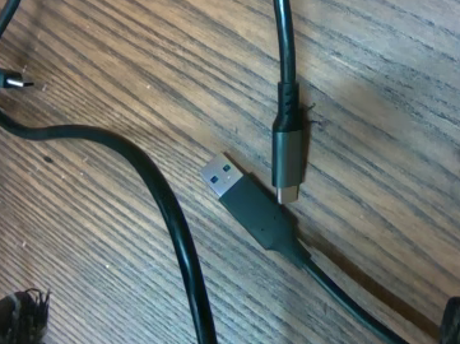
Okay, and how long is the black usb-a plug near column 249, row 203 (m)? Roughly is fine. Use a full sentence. Measured along its longest side, the black usb-a plug near column 249, row 203 is about 0.05 m.
